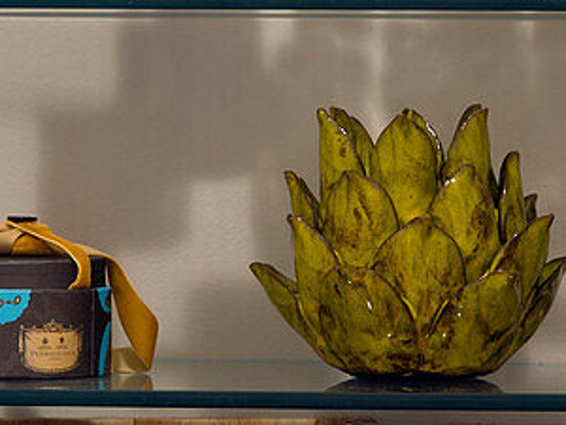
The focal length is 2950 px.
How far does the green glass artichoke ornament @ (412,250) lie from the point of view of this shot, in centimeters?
163

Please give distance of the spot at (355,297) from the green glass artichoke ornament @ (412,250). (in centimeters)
4

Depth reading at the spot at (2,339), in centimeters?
164

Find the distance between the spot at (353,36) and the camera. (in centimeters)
176

